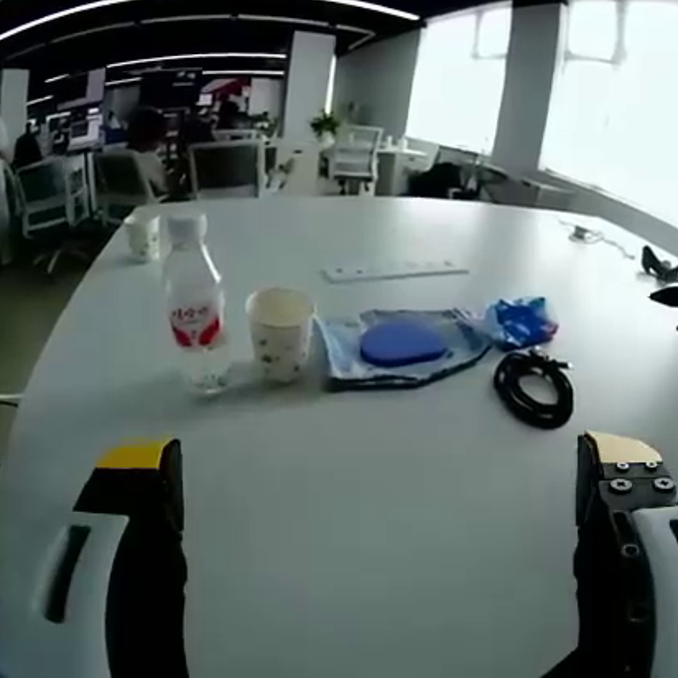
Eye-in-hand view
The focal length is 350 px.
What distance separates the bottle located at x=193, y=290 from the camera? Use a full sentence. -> In this image, the depth of the bottle located at x=193, y=290 is roughly 259 mm.
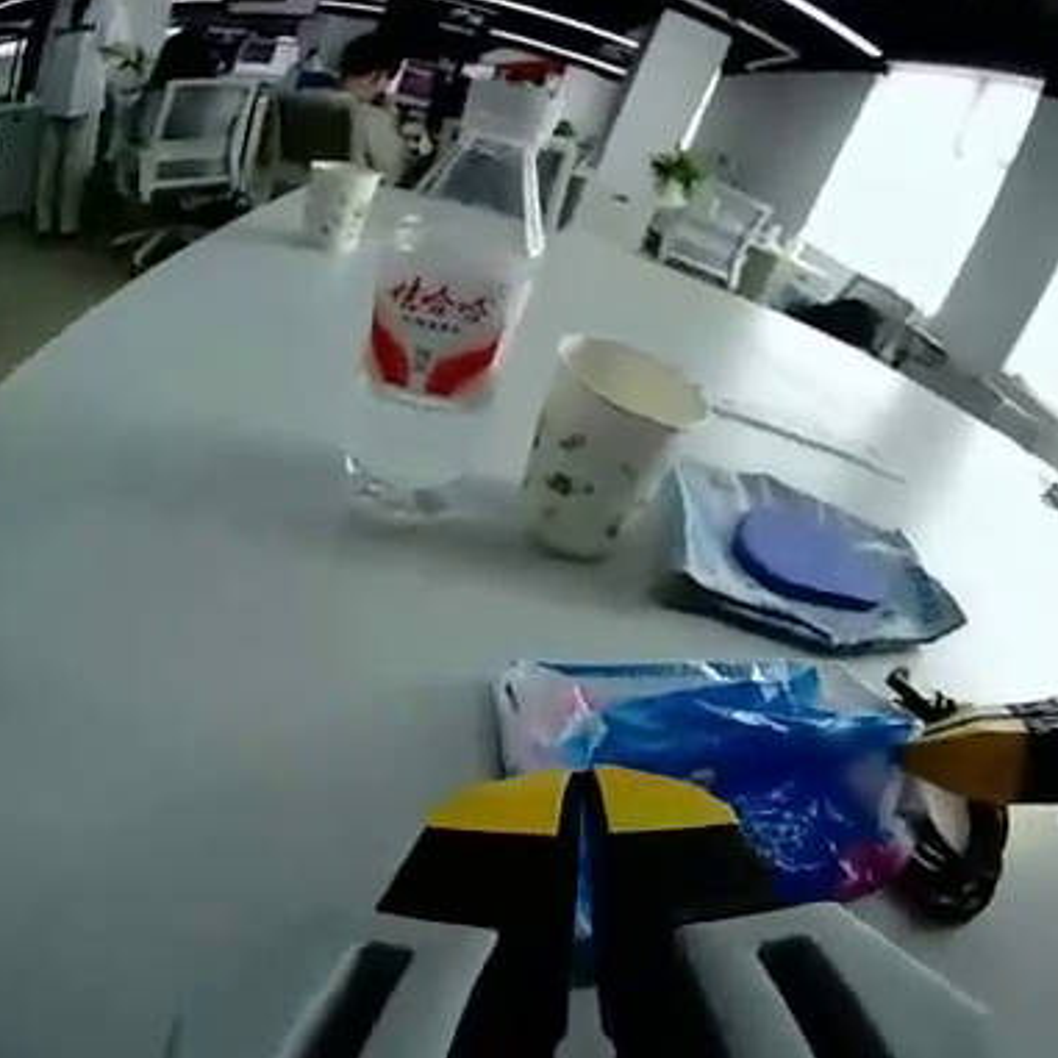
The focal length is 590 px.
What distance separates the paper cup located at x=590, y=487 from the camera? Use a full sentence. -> In this image, the depth of the paper cup located at x=590, y=487 is roughly 234 mm.
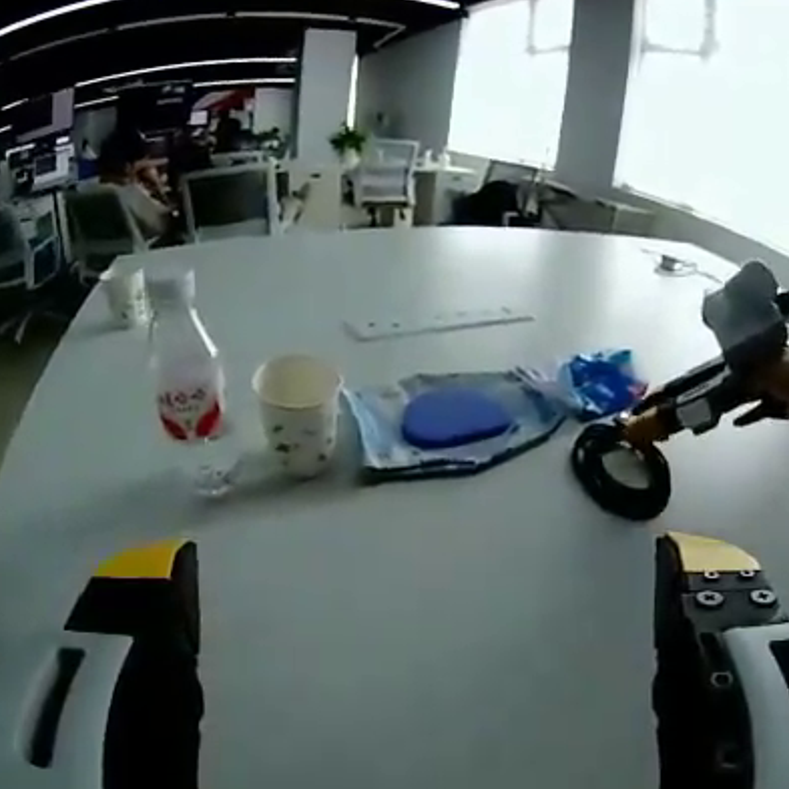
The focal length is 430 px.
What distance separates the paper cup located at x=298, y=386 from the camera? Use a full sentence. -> In this image, the depth of the paper cup located at x=298, y=386 is roughly 337 mm.
